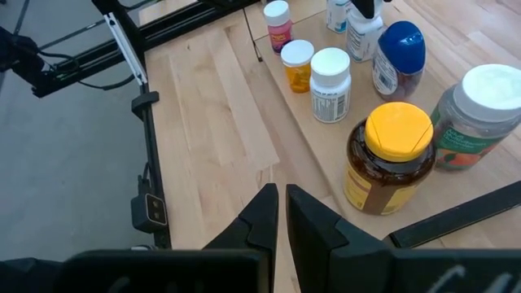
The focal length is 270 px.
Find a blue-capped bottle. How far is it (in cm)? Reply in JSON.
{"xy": [399, 61], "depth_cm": 29.9}
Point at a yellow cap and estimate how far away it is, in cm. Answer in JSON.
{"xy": [399, 125], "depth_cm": 20.0}
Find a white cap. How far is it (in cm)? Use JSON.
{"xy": [487, 92], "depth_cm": 21.7}
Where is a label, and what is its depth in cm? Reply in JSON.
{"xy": [384, 72], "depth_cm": 33.1}
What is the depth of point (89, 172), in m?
1.64
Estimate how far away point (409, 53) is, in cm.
29.0
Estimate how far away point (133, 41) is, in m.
0.60
